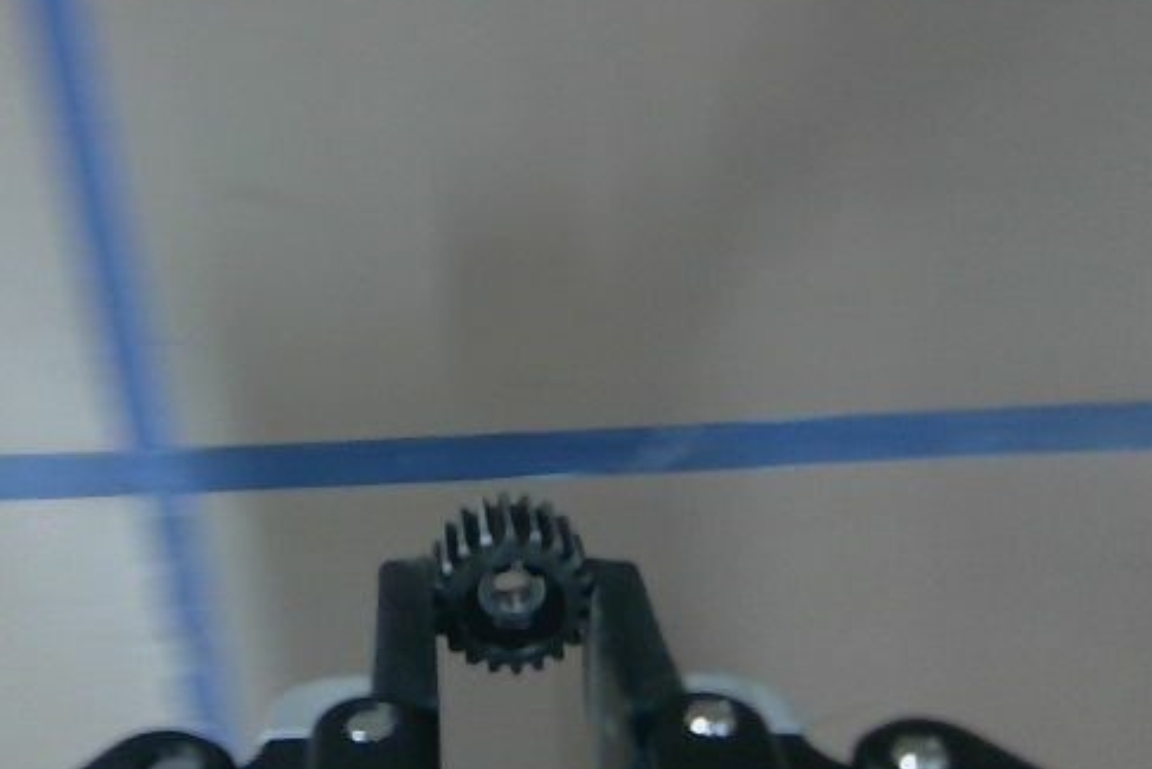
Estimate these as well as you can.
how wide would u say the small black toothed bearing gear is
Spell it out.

twenty-one millimetres

